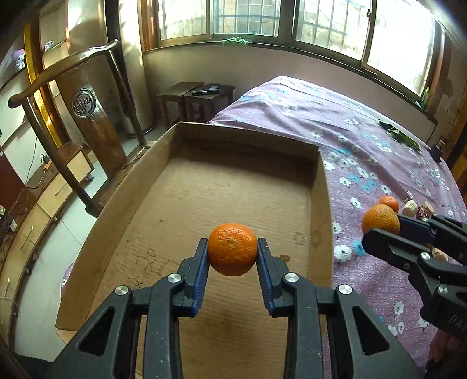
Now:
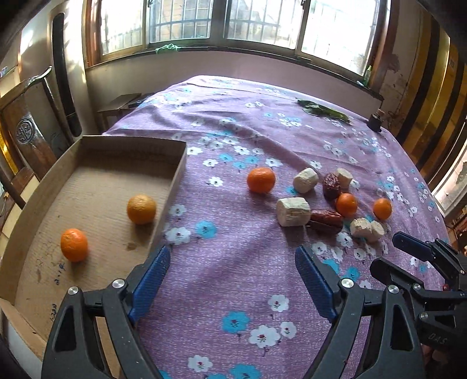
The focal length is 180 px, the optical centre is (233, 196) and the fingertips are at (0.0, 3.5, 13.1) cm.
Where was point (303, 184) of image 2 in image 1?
[411, 214]
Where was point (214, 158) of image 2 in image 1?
[346, 177]
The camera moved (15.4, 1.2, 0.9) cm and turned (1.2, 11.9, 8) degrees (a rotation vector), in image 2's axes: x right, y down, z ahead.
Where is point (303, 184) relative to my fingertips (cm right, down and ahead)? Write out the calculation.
In image 1: (411, 214)
Lens distortion: too large to triangulate
Estimated depth: about 23.1 cm
Right of the camera: about 9.6 cm
Down from the camera: about -1.7 cm
Offset = (right, down, depth) - fingertips = (9.6, -1.7, 23.1) - (0.0, 3.5, 13.1) = (9.6, -5.2, 10.0) cm
Is that point where the fingertips would close? no
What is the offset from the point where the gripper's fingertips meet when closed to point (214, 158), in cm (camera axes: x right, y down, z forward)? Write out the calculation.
In image 1: (346, 177)
Lens distortion: too large to triangulate
Estimated depth: about 27.4 cm
Right of the camera: about -3.0 cm
Down from the camera: about -6.0 cm
Offset = (right, down, depth) - fingertips = (-3.0, -6.0, 27.4) - (0.0, 3.5, 13.1) = (-3.0, -9.5, 14.3) cm
Is that point where the fingertips would close? no
